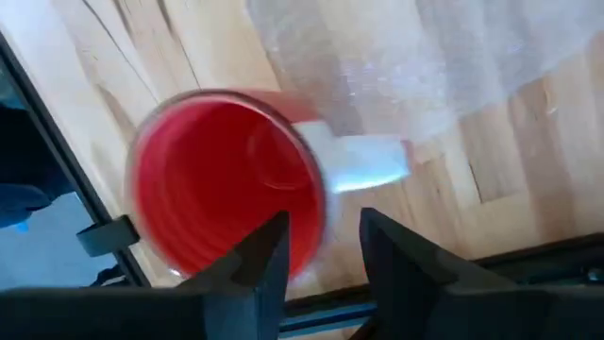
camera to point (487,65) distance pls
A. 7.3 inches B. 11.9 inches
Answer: A.
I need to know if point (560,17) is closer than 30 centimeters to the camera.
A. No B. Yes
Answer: B.
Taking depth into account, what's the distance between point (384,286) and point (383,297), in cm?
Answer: 0.4 centimeters
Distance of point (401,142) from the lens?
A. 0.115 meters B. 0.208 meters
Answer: B.
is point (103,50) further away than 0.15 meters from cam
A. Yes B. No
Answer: A.
